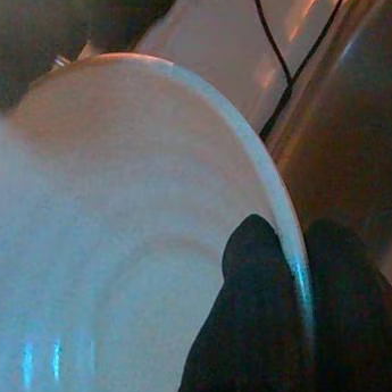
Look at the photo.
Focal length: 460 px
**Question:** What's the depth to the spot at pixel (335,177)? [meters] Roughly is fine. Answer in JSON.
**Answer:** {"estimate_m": 0.45}

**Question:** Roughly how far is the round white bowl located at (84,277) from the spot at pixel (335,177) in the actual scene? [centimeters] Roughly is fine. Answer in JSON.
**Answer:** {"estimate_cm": 33}

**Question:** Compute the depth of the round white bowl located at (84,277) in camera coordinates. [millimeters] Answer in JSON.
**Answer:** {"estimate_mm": 179}

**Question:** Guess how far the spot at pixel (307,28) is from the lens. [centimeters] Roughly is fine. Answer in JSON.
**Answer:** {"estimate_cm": 58}

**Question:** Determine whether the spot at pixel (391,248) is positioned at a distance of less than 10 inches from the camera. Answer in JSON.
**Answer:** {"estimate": false}

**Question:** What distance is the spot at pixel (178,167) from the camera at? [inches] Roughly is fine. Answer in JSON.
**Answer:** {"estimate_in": 6}

